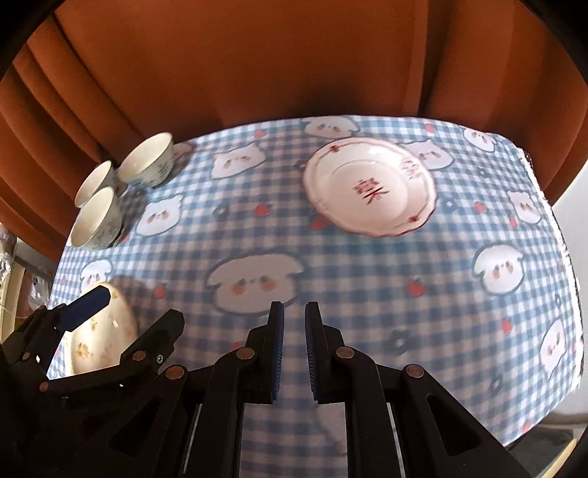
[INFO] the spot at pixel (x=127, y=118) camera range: 13 in
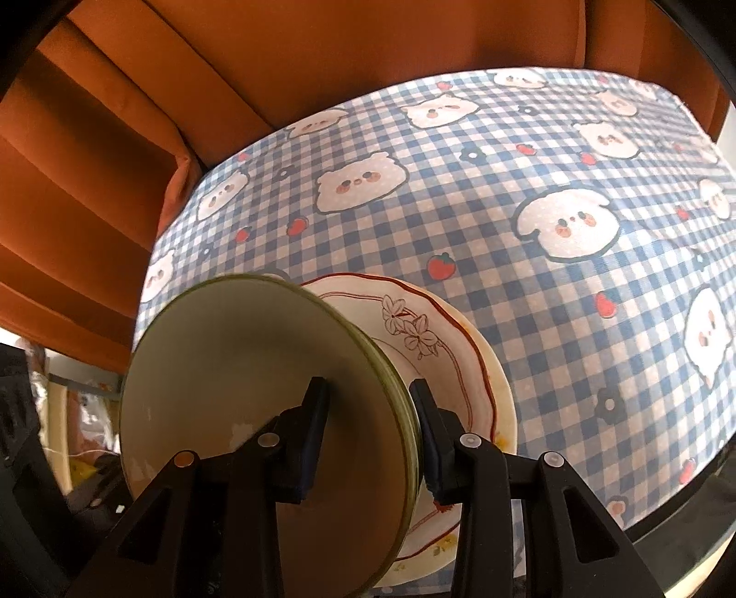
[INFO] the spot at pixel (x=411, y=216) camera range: 9 in
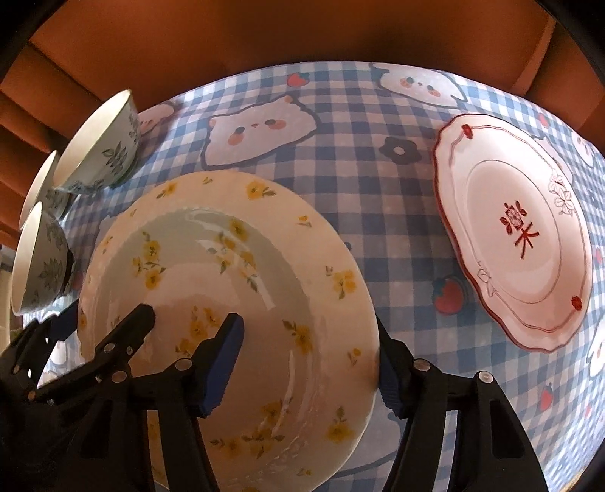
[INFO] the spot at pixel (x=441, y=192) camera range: 4 in
